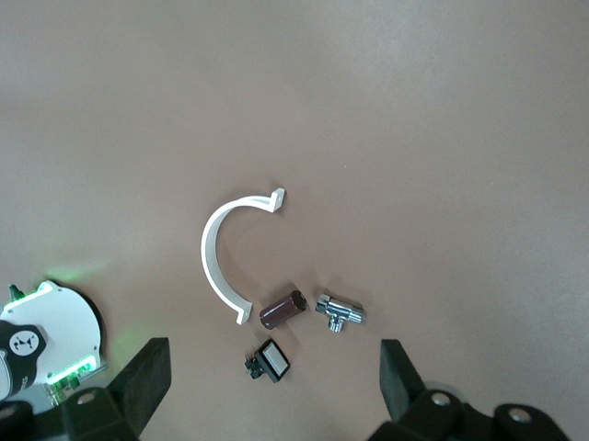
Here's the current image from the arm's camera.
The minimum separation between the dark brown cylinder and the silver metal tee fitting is 0.6 inches.
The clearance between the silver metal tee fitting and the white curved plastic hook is 3.5 inches.
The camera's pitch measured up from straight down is 25 degrees.
